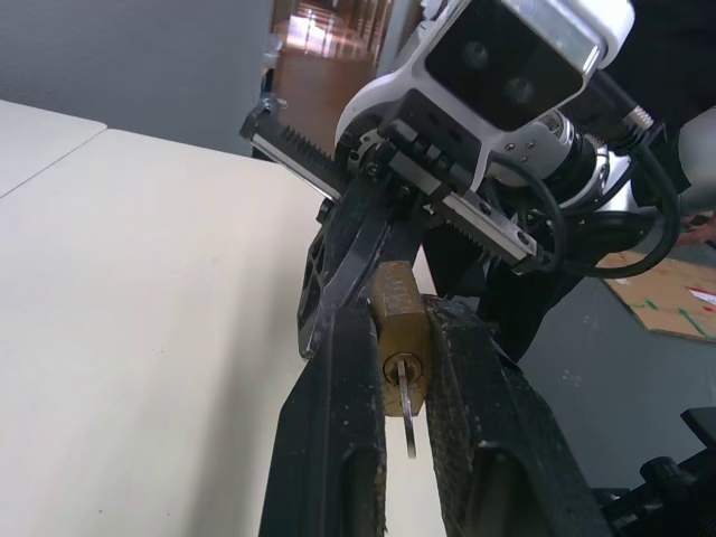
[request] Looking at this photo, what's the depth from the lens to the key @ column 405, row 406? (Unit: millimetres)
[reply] 84 mm
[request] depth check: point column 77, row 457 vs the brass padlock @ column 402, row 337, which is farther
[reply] point column 77, row 457
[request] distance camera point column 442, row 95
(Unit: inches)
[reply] 5.7 in
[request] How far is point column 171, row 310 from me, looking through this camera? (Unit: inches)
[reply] 11.9 in
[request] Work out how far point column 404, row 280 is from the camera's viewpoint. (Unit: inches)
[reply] 4.0 in
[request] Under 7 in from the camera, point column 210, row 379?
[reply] no
